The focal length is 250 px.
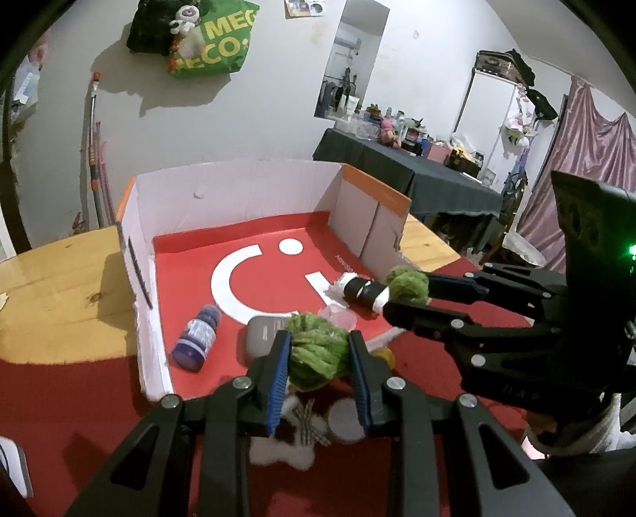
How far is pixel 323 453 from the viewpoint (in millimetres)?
152

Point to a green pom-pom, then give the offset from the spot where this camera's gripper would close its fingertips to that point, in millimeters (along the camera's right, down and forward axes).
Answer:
[316, 354], offset (-1, 1, -24)

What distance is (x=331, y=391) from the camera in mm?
191

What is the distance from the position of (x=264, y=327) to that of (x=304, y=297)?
7.9cm

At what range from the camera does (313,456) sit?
0.15 meters

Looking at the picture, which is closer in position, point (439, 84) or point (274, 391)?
point (274, 391)

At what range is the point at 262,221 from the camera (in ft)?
1.07

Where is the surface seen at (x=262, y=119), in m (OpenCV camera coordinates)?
(-0.286, -0.794, 1.033)

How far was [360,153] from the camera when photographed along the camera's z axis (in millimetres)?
1058

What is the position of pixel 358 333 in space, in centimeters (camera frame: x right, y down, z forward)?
(1.9, 2.8, 11.4)

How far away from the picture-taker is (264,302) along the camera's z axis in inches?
10.00

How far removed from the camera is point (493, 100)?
1201 mm

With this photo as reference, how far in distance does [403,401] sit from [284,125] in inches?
53.27

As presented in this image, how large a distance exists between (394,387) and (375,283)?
0.20 metres

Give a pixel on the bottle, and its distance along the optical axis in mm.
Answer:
(196, 338), 171 mm

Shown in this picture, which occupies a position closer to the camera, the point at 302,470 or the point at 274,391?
the point at 274,391

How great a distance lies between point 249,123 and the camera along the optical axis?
1.02 meters

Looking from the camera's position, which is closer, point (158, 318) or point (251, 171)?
point (158, 318)

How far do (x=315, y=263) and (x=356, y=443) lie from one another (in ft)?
0.73
